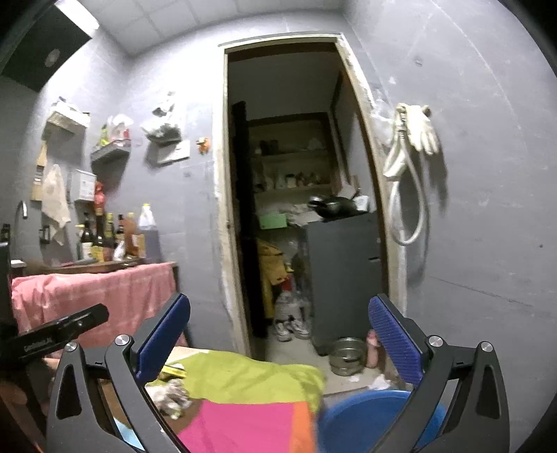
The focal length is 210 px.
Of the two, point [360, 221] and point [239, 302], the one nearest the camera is point [239, 302].
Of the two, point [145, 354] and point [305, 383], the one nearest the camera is point [145, 354].
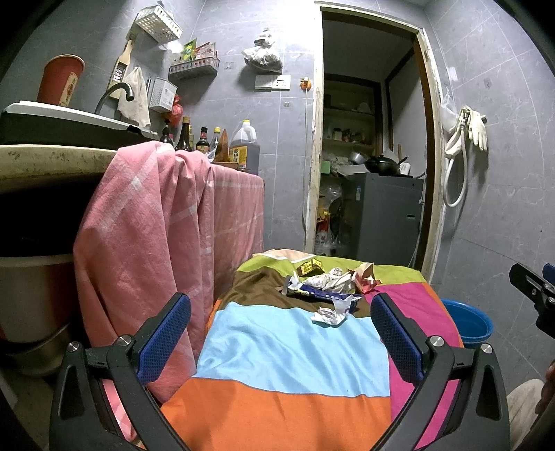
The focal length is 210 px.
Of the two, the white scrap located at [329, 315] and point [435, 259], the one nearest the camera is the white scrap located at [329, 315].
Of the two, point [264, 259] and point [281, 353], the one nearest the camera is point [281, 353].
